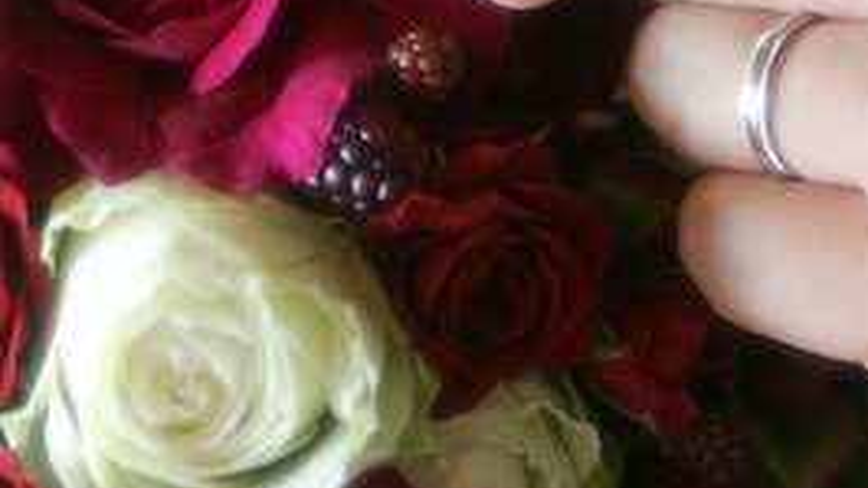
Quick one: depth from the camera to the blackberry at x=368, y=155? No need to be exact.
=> 16 inches.
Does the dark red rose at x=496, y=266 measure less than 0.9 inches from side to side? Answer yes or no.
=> No.
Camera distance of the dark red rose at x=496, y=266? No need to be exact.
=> 17 inches.
